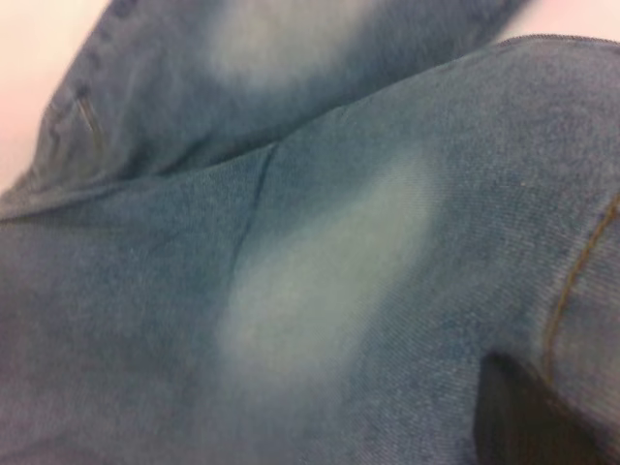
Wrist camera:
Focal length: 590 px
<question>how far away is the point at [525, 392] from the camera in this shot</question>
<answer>~0.104 meters</answer>
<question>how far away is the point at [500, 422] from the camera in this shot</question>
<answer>~0.097 meters</answer>
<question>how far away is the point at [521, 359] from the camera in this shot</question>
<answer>~0.113 meters</answer>
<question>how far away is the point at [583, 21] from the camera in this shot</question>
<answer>~0.305 meters</answer>
